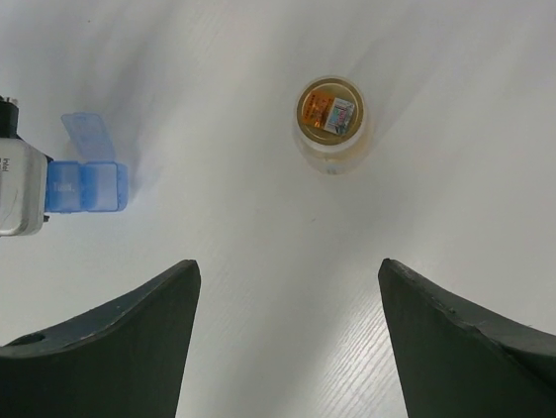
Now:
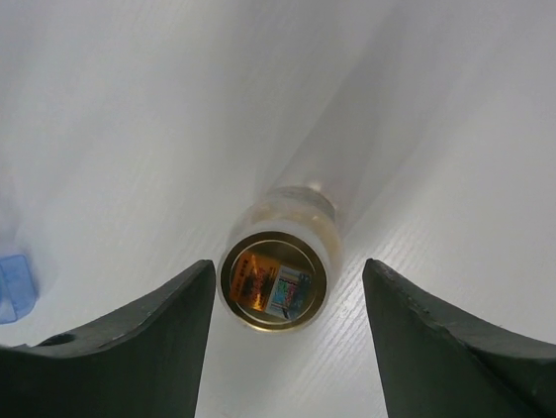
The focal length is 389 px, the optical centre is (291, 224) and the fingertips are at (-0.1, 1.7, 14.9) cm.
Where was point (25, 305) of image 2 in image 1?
[124, 200]
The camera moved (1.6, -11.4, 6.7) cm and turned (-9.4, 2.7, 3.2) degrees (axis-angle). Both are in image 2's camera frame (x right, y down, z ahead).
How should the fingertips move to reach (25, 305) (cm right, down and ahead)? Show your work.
Match in image 1: (124, 200)
Lens distortion: small
With the camera's turn undone = (124, 200) rotated by (9.4, -2.7, -3.2) degrees = (95, 144)
Shift in y = 144 - 305 = -161 px
Pixels from centre = 144 - 224 = -80 px
Depth = (focal length × move down - pixels from centre × move ahead) / shift = (389 × (-11.4) - (-80) × 6.7) / (-161) = (-4434.6 - (-536)) / (-161) = -3898.6 / (-161) = 24.2 cm
Right of the camera ≈ -16.8 cm
Down from the camera ≈ 5.1 cm
From the fingertips = (right, down, depth) - fingertips = (-16.8, 5.1, 24.2) - (-0.1, 1.7, 14.9) = (-16.7, 3.4, 9.3) cm
Would closing now pinch that exact spot? no
